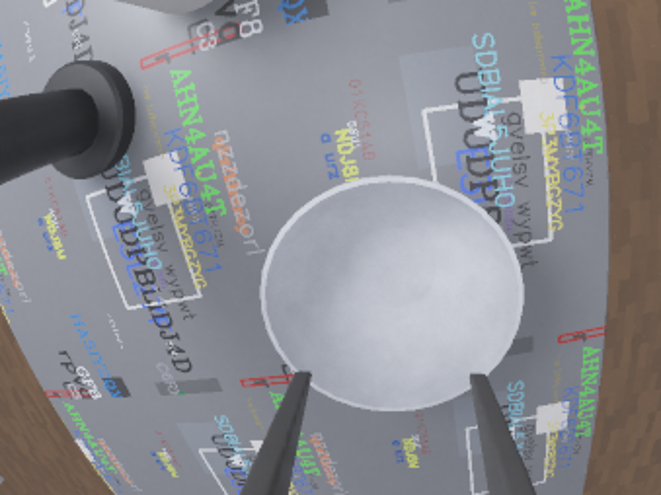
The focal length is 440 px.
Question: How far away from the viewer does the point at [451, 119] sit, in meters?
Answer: about 0.265 m

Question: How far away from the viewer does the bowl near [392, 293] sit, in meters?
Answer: about 0.308 m

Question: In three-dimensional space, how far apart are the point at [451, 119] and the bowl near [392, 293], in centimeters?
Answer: about 12.8 cm

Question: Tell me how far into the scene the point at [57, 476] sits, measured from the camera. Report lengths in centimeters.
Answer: about 192.1 cm

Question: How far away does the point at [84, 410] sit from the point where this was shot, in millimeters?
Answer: about 414 mm

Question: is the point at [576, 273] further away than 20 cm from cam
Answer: yes

